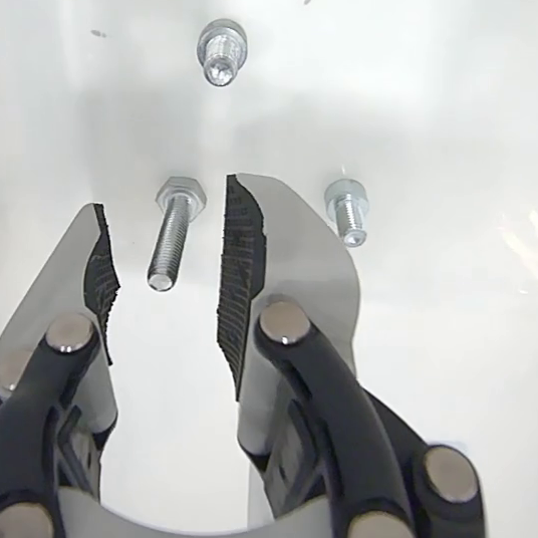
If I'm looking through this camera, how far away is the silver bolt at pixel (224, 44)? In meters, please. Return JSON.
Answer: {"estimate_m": 0.118}
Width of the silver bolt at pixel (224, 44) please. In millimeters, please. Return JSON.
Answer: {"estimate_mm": 12}
